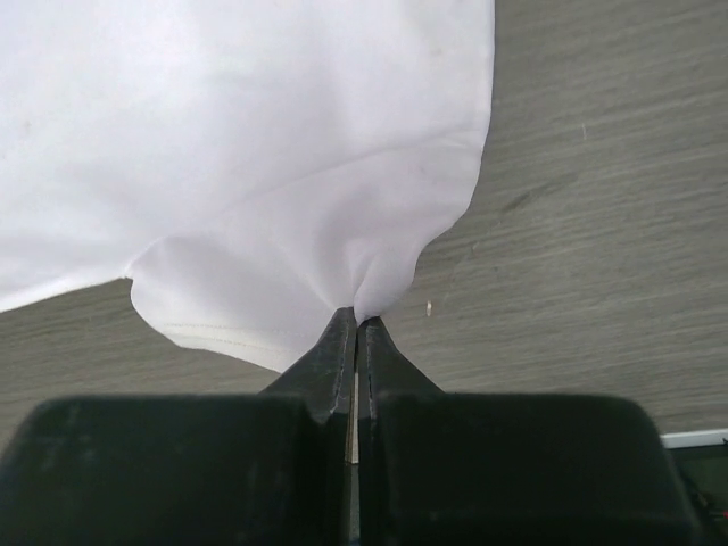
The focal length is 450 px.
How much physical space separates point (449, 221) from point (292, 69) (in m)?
0.12

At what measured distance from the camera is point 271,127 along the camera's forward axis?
0.816 feet

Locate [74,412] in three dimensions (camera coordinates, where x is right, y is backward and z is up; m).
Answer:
(-0.022, -0.034, -0.011)

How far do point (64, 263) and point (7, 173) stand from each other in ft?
0.21

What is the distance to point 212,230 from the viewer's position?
26.8 centimetres

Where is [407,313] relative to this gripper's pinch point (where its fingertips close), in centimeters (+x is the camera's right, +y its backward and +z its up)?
(2.8, -11.5, -0.6)

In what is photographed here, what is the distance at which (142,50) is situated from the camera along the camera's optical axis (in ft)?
0.81

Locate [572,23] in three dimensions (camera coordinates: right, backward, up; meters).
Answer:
(0.104, -0.221, 0.125)

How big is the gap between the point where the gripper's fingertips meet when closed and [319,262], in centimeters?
11.6

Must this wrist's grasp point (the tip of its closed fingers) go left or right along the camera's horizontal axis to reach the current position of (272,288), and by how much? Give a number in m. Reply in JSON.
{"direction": "left", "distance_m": 0.053}

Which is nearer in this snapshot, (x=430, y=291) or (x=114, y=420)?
(x=114, y=420)

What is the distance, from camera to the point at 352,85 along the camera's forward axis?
23.8 centimetres

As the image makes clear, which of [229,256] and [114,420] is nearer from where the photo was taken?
[114,420]

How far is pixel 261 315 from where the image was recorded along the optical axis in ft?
0.89

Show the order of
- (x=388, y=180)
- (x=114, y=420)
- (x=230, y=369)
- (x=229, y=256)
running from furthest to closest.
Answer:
1. (x=230, y=369)
2. (x=229, y=256)
3. (x=388, y=180)
4. (x=114, y=420)

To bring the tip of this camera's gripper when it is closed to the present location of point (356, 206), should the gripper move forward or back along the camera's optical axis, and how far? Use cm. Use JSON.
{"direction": "forward", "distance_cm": 10.2}

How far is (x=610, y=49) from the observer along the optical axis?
0.724 ft

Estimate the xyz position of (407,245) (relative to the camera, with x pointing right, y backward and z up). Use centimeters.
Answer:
(2.4, -25.3, 1.5)

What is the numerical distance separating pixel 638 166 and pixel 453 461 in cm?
25.0

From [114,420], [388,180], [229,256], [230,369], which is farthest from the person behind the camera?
[230,369]

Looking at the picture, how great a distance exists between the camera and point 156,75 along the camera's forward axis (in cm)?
25.1

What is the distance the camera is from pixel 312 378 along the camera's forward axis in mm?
88

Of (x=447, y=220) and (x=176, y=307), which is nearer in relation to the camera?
(x=447, y=220)

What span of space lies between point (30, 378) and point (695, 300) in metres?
0.43

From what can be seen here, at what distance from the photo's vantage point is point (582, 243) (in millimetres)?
242

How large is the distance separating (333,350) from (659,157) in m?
0.21

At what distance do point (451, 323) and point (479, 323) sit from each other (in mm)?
16
